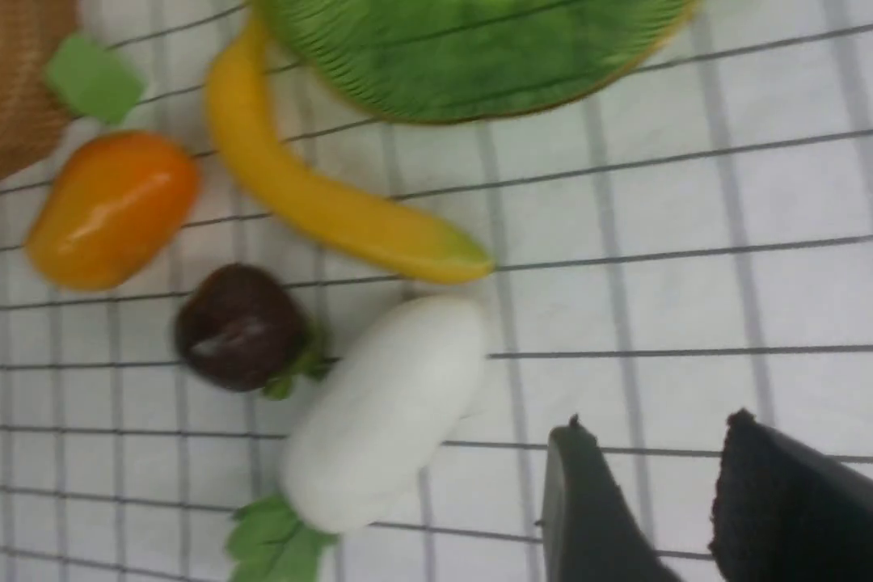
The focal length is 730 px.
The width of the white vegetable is 5.6 cm.
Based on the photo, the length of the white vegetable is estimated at 11.9 cm.
